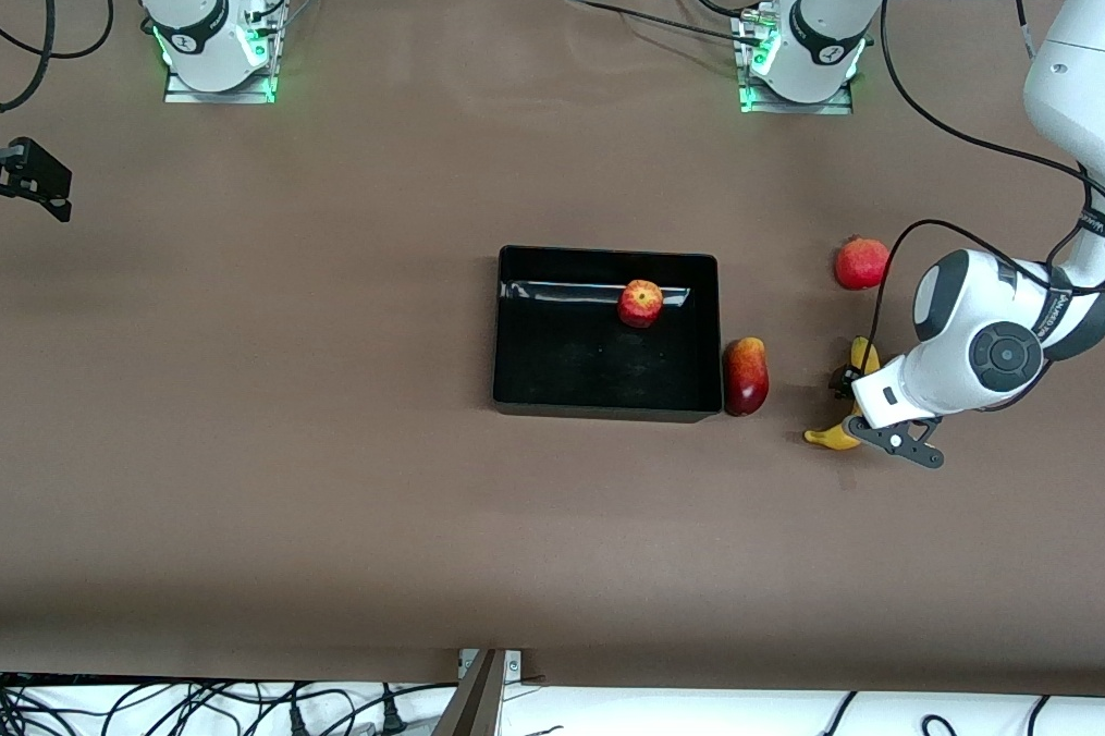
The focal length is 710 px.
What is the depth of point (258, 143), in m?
1.231
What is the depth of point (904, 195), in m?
1.196
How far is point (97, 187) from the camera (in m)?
1.202
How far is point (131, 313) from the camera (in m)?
1.128
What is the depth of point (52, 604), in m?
0.988
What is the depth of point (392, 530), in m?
1.023
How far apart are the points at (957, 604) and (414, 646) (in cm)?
75.8
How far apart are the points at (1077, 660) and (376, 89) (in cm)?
137.3
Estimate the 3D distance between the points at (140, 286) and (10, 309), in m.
0.206
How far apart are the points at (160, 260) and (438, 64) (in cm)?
58.3
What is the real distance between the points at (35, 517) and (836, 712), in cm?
115.0
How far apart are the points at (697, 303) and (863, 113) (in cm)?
48.2
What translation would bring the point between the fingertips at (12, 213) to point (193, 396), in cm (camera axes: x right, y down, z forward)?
0.3, 20.7, 39.5
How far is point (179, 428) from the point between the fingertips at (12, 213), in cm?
45.5
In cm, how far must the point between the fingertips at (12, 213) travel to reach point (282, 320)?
46.3
